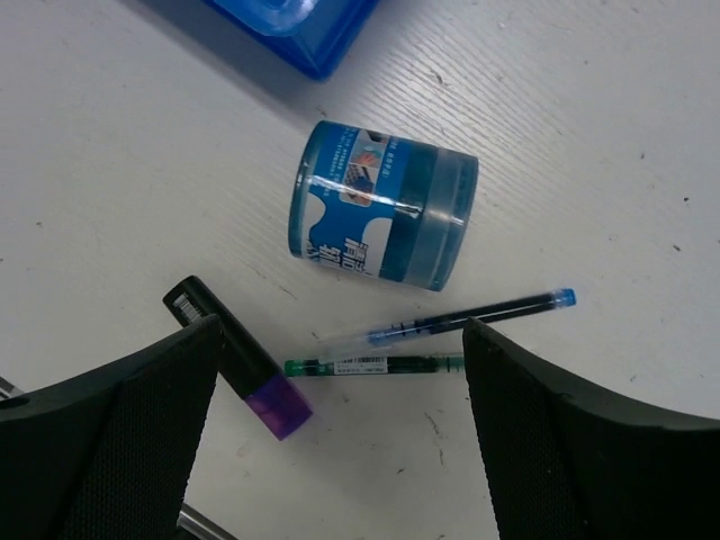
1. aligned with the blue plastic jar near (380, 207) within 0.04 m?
Yes
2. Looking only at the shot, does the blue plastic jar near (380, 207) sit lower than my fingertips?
No
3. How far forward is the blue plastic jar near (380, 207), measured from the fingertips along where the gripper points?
0.049 m
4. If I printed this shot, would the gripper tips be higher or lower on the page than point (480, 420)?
Higher
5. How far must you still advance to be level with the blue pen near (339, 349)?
0.045 m
